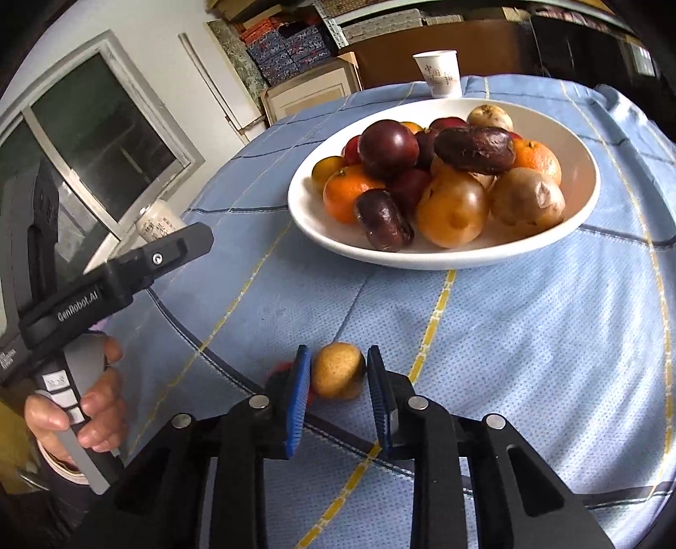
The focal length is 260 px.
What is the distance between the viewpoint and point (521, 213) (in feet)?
0.319

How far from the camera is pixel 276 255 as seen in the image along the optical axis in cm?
22.1

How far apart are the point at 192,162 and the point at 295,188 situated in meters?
1.356

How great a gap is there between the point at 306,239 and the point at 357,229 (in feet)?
0.191

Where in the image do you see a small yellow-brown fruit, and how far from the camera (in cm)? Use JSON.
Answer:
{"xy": [338, 370], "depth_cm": 11.4}

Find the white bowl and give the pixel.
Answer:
[590, 177]

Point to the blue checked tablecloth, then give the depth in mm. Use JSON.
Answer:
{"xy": [528, 338], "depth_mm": 102}

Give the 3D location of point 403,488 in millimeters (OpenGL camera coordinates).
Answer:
(28, -88, -87)

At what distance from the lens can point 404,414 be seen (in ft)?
0.250

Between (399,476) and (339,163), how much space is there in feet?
0.684

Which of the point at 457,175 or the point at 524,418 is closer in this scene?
the point at 524,418

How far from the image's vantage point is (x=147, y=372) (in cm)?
20.8

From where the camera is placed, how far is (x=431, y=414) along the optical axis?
71 mm

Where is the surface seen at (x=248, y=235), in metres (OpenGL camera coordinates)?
(-0.100, 0.057, -0.268)

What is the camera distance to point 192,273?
11.05 inches

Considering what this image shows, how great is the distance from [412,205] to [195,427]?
15.5 centimetres

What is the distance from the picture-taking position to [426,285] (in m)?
0.145

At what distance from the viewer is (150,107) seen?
2.756 ft

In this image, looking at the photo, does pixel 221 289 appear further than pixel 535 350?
Yes

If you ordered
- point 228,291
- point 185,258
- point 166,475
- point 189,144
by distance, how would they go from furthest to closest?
1. point 189,144
2. point 228,291
3. point 185,258
4. point 166,475
